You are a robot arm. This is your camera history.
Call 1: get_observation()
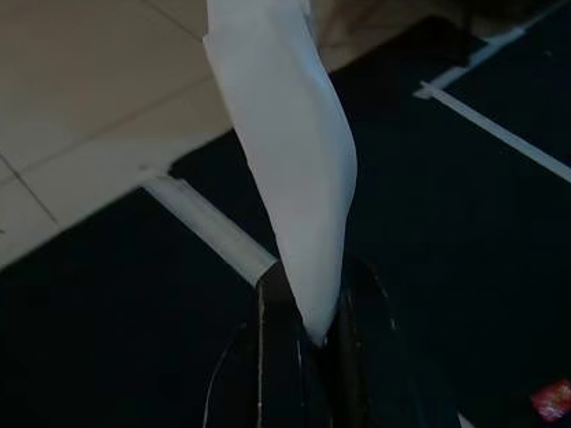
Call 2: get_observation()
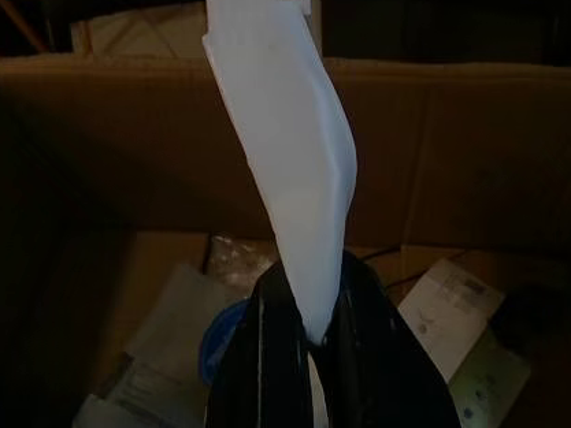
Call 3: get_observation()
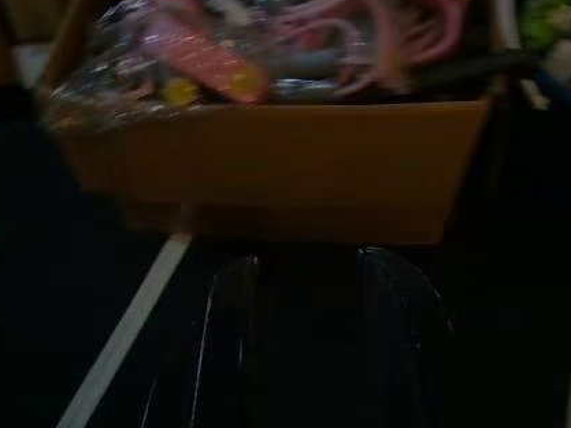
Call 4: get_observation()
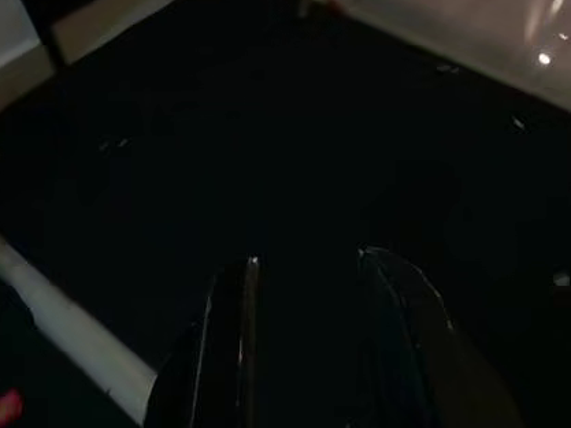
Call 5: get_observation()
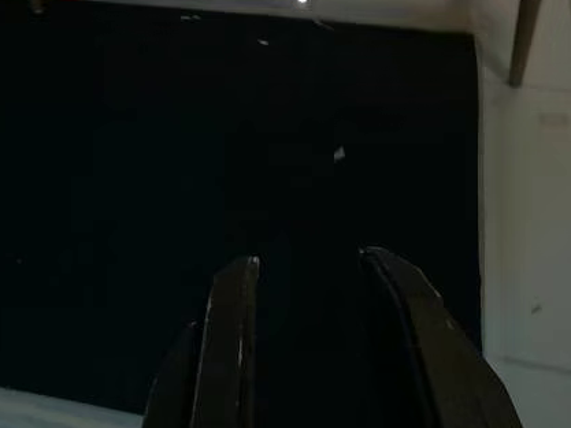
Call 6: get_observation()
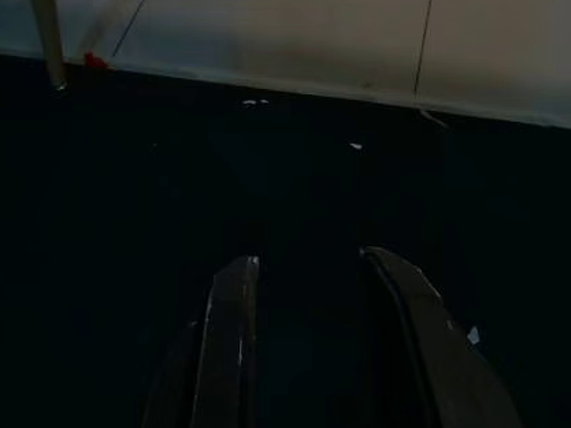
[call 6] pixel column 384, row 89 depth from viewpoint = 37.6in
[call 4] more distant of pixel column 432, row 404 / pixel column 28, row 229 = pixel column 28, row 229
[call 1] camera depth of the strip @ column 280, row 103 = 3.1in
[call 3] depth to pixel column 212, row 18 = 24.7in
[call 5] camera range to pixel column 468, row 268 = 34.4in
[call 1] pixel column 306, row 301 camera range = 3.1in
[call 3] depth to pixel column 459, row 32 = 25.1in
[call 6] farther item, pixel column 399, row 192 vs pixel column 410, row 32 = pixel column 410, row 32
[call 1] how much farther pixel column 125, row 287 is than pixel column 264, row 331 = 31.3in
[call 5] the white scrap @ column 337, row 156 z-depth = 38.9in
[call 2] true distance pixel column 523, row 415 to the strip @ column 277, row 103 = 13.0in
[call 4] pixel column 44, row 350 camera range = 32.6in
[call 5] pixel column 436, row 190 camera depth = 37.3in
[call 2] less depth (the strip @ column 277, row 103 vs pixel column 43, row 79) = the strip @ column 277, row 103
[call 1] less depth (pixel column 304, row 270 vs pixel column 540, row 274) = pixel column 304, row 270
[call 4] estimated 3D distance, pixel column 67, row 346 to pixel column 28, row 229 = 9.3in
